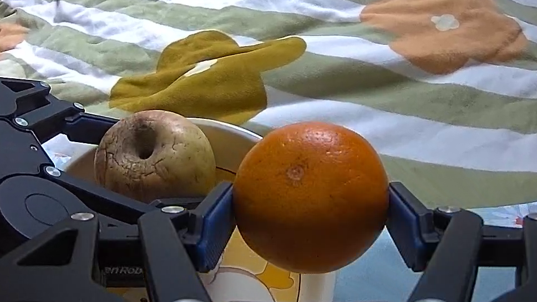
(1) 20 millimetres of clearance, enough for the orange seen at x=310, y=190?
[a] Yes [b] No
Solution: b
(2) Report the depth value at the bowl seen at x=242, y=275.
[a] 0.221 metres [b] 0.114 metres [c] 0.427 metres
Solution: a
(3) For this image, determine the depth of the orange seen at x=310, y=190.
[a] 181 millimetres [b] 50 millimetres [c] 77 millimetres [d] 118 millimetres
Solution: d
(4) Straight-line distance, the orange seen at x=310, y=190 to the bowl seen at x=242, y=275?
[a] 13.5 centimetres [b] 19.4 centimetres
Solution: a
